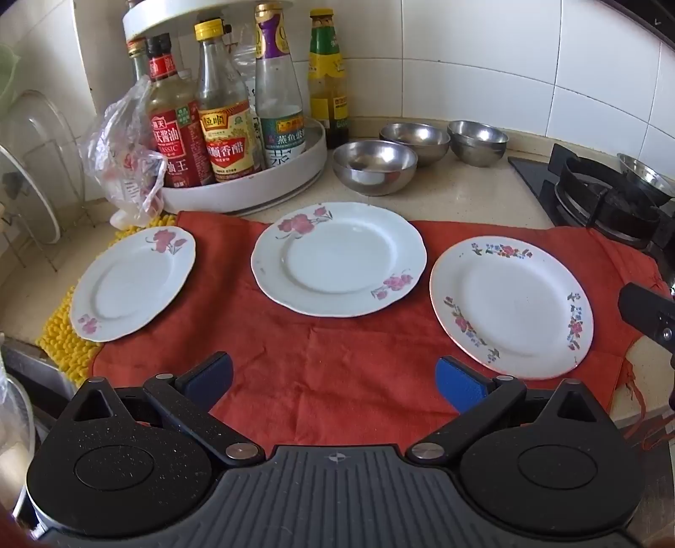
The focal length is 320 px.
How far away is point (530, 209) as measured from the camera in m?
0.394

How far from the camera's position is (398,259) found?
1.021ft

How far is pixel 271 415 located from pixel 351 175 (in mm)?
289

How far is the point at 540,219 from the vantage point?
37.7 centimetres

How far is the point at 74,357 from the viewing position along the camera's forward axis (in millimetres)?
230

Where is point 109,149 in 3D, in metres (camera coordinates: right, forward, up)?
(-0.257, 0.265, 0.155)

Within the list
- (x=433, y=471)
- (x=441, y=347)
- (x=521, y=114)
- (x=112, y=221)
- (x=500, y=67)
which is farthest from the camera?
(x=521, y=114)

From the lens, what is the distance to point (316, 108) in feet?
1.623

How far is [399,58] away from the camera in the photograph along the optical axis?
471 millimetres

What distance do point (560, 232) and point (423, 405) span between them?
12.04 inches

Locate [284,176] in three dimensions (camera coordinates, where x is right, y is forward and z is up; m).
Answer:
(-0.069, 0.392, 0.142)

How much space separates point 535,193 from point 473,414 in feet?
1.573

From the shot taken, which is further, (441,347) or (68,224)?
(68,224)

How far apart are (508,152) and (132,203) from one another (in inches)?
26.17

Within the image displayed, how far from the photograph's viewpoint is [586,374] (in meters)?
0.204

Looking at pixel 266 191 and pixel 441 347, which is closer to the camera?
pixel 441 347

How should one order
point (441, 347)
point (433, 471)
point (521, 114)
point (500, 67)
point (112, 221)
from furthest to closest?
point (521, 114), point (500, 67), point (112, 221), point (441, 347), point (433, 471)

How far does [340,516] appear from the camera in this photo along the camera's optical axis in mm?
43

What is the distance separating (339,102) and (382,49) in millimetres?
145

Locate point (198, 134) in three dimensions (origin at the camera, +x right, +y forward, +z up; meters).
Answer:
(-0.172, 0.331, 0.187)

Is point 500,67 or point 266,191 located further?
point 500,67

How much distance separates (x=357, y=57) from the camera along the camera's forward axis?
1.570 feet

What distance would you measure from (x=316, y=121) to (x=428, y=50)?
26.1 cm
